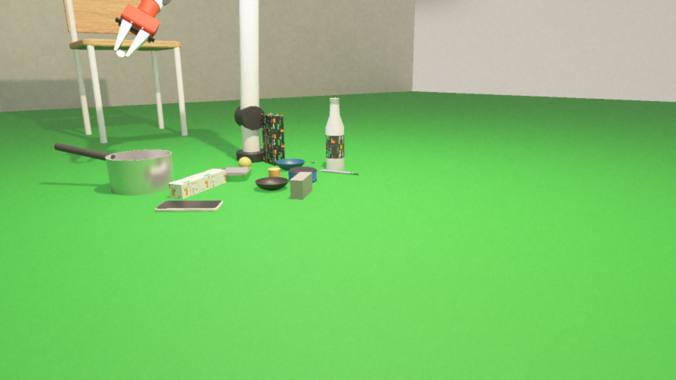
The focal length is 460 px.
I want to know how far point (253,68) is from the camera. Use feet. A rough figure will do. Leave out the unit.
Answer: 5
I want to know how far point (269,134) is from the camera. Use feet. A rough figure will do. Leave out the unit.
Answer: 5
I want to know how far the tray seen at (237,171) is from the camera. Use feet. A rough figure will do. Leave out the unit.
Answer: 5
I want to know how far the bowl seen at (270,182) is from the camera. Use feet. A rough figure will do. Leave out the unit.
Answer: 4
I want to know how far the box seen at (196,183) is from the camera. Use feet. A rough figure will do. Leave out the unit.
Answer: 4
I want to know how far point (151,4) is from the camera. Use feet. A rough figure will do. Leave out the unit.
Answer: 5
